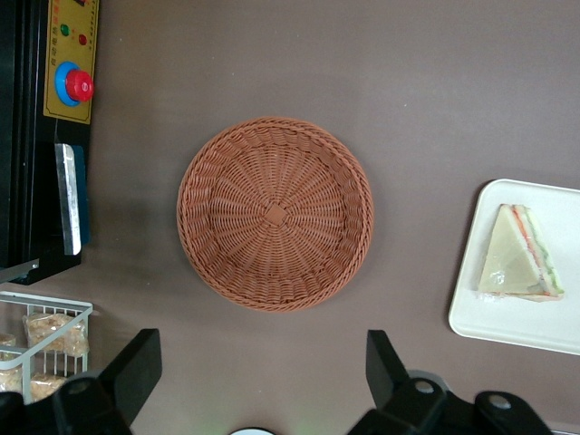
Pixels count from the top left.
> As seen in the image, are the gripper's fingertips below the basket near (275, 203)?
Yes
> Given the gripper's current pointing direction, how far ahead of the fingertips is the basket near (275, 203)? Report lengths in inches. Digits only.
15.9
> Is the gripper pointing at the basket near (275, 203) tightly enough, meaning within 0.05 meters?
Yes
